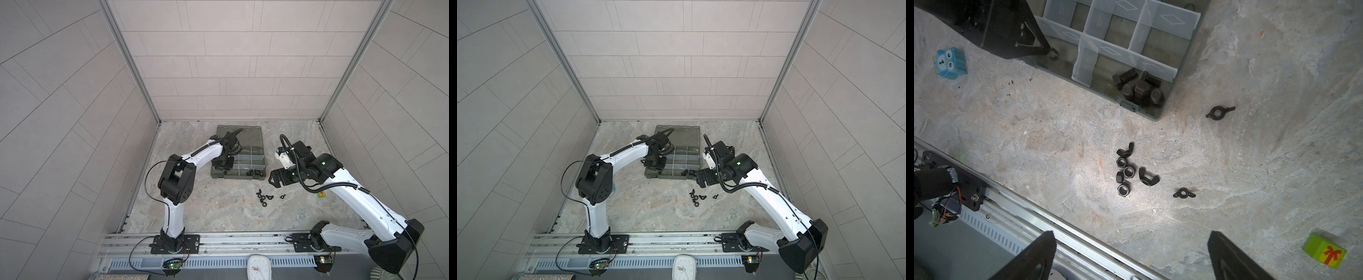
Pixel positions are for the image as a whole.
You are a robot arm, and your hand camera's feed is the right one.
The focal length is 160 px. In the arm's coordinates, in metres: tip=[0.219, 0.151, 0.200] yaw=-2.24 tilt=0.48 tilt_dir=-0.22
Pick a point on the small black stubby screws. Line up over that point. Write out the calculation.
Small black stubby screws: at (1140, 89)
Where the gripper would land: (1156, 174)
Gap right in the picture ≈ -0.023 m
Gap up in the picture ≈ 0.127 m
Picture right, in the arm's axes = (cos(yaw), sin(yaw)) = (cos(-2.24), sin(-2.24)) = (-0.620, -0.784)
Picture up, in the arm's axes = (-sin(yaw), cos(yaw)) = (0.784, -0.620)
Move = gap right × picture right + gap up × picture up = -0.023 × (-0.620, -0.784) + 0.127 × (0.784, -0.620) = (0.114, -0.061) m
Target = tip + move = (0.219, 0.151) + (0.114, -0.061) = (0.333, 0.090) m
Distance to move = √(0.114² + (-0.061)²) = 0.129 m
Already lined up (within 0.02 m)? 0.129 ≥ 0.02, so no
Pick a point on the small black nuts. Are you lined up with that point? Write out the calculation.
Small black nuts: at (1127, 172)
Where the gripper would land: (1156, 174)
Gap right in the picture ≈ -0.055 m
Gap up in the picture ≈ 0.001 m
Picture right, in the arm's axes = (cos(yaw), sin(yaw)) = (cos(-2.24), sin(-2.24)) = (-0.620, -0.784)
Picture up, in the arm's axes = (-sin(yaw), cos(yaw)) = (0.784, -0.620)
Move = gap right × picture right + gap up × picture up = -0.055 × (-0.620, -0.784) + 0.001 × (0.784, -0.620) = (0.035, 0.042) m
Target = tip + move = (0.219, 0.151) + (0.035, 0.042) = (0.254, 0.193) m
Distance to move = √(0.035² + 0.042²) = 0.055 m
Lined up (within 0.02 m)? 0.055 ≥ 0.02, so no
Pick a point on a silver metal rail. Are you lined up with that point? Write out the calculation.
Silver metal rail: at (1036, 208)
Where the gripper would land: (1156, 174)
Gap right in the picture ≈ -0.263 m
Gap up in the picture ≈ -0.084 m
Picture right, in the arm's axes = (cos(yaw), sin(yaw)) = (cos(-2.24), sin(-2.24)) = (-0.620, -0.784)
Picture up, in the arm's axes = (-sin(yaw), cos(yaw)) = (0.784, -0.620)
Move = gap right × picture right + gap up × picture up = -0.263 × (-0.620, -0.784) + (-0.084) × (0.784, -0.620) = (0.097, 0.258) m
Target = tip + move = (0.219, 0.151) + (0.097, 0.258) = (0.316, 0.409) m
Distance to move = √(0.097² + 0.258²) = 0.276 m
Lined up (within 0.02 m)? 0.276 ≥ 0.02, so no
